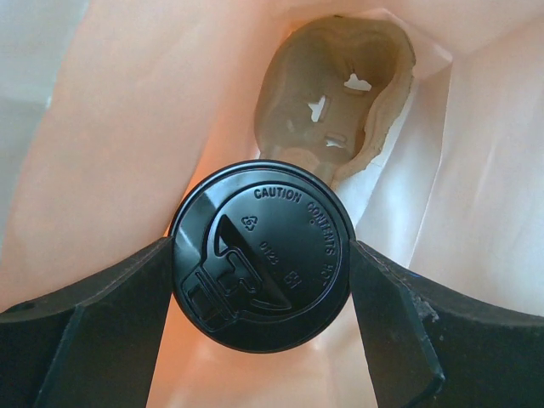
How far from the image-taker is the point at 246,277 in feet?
0.460

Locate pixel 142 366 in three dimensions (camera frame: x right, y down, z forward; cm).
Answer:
(-4.0, 5.2, 10.8)

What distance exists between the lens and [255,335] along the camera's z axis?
14.1cm

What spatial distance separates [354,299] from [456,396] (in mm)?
70

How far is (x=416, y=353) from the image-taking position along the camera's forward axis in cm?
8.1

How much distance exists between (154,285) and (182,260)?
20 mm

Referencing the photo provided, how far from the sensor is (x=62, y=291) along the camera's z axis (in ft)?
0.281

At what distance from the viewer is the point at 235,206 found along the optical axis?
5.52 inches

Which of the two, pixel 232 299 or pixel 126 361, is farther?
pixel 232 299

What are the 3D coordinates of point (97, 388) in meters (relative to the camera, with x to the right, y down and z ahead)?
(-0.041, 0.044, 0.081)

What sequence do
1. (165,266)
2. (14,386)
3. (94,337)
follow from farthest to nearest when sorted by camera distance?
1. (165,266)
2. (94,337)
3. (14,386)

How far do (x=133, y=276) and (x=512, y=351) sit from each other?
0.305 ft

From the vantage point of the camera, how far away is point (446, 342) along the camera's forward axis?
0.068m

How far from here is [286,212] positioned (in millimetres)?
142

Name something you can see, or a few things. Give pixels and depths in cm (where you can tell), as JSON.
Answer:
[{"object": "coffee cup", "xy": [256, 281], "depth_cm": 14.1}, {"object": "brown cardboard holder", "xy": [340, 94]}]

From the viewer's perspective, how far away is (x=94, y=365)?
0.079m

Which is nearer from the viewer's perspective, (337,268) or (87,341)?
(87,341)
